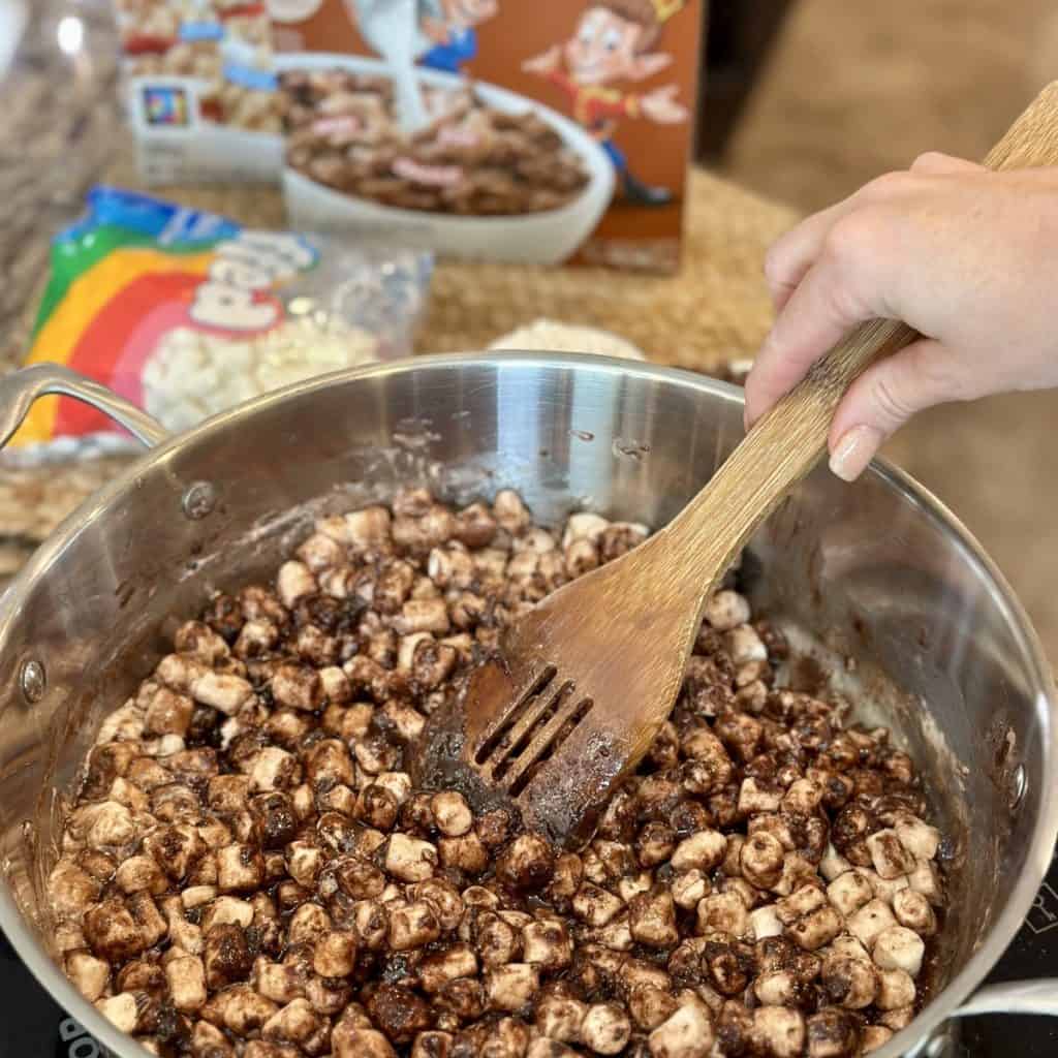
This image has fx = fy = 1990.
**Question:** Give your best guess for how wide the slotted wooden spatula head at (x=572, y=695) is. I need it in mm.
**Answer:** Around 62 mm across.

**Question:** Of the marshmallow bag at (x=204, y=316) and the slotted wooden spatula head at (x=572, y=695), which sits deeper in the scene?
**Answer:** That's the marshmallow bag.

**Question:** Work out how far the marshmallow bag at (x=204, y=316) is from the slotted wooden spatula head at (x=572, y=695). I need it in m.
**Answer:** Around 0.283 m.

